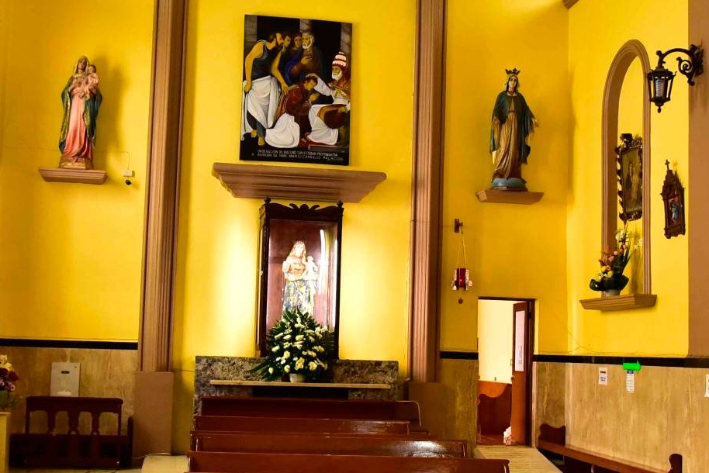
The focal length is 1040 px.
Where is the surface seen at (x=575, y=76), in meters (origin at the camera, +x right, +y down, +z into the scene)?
(2.51, -1.81, 11.93)

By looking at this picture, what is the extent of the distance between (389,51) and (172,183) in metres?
2.90

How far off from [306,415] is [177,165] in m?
3.39

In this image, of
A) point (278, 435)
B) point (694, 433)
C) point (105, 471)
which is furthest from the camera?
point (105, 471)

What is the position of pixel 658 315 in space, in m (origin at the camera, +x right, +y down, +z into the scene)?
(2.76, 0.72, 9.49)

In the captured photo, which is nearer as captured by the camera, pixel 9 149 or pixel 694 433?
pixel 694 433

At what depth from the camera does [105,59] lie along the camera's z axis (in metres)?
11.3

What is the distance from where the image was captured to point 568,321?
11630 millimetres

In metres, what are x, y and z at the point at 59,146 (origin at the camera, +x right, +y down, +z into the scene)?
(-3.16, -0.96, 11.10)

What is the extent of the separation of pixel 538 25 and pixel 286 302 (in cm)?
438

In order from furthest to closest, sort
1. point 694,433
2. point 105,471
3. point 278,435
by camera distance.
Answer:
point 105,471 → point 694,433 → point 278,435

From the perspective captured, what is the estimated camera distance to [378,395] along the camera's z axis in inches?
438

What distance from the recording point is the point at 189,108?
11514 millimetres

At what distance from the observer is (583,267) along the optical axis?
11.4 m

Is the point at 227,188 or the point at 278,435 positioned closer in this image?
the point at 278,435

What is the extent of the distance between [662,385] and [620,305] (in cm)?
129

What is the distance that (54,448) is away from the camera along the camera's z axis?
34.5ft

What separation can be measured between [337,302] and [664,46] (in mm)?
4267

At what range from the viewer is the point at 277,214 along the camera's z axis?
443 inches

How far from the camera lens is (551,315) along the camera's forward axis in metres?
11.8

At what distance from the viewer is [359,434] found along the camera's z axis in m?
6.61

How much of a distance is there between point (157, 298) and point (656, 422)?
523 centimetres
